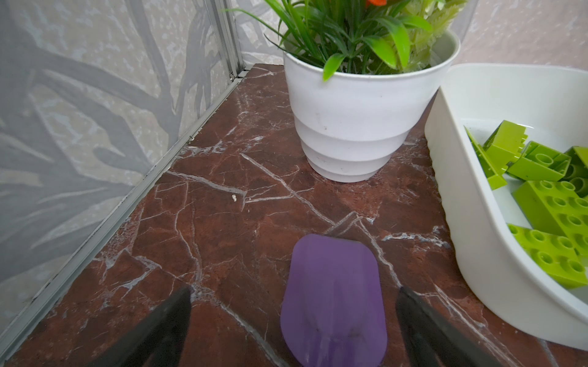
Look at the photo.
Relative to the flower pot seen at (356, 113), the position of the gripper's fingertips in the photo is lower.
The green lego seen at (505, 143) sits 243 millimeters from the gripper's fingertips.
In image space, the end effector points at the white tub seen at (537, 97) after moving up.
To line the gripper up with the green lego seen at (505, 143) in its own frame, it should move 205 millimeters right and 31 millimeters up.
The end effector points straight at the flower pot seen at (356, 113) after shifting 45 millimeters right and 64 millimeters up.
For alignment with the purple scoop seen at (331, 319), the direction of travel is right.
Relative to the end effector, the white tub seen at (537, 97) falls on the right.
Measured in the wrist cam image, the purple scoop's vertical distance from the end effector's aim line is 40 millimeters down.
